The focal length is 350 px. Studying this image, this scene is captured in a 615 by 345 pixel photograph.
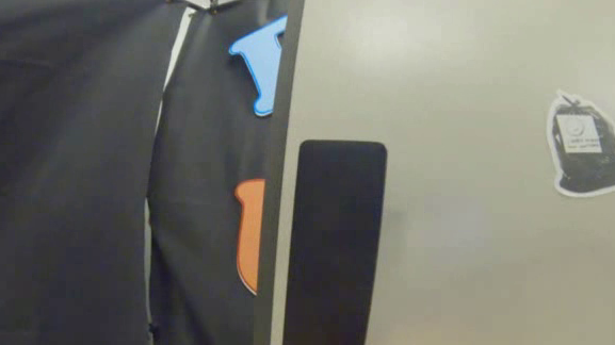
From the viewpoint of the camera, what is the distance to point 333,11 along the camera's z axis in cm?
17.6

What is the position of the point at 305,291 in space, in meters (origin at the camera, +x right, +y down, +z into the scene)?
(-0.001, 0.047, 0.113)

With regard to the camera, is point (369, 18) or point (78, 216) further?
point (78, 216)

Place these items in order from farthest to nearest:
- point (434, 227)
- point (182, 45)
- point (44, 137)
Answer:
point (182, 45) → point (44, 137) → point (434, 227)

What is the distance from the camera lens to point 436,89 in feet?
0.475

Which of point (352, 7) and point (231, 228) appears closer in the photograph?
point (352, 7)

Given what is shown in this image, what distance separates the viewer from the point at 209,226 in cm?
73.8

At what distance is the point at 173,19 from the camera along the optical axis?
920 millimetres

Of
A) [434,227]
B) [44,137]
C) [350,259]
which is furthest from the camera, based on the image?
[44,137]

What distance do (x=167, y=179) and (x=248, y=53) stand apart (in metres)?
0.426

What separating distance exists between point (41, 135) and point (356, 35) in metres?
0.823

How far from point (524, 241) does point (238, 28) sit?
1.003 meters

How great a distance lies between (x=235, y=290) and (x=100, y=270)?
355 millimetres

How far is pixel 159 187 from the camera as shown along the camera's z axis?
843mm

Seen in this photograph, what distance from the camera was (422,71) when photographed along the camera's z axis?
0.149m

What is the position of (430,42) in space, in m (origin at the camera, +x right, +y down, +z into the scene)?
(0.058, -0.077, 0.151)

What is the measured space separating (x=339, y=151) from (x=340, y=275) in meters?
0.048

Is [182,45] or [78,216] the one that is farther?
[182,45]

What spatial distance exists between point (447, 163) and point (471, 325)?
7.8 cm

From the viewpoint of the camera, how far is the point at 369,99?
155mm

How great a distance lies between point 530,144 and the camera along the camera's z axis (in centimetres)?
12.5

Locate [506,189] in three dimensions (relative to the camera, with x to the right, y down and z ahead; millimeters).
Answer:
(82, 3, 125)

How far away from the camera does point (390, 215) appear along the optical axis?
0.140 meters
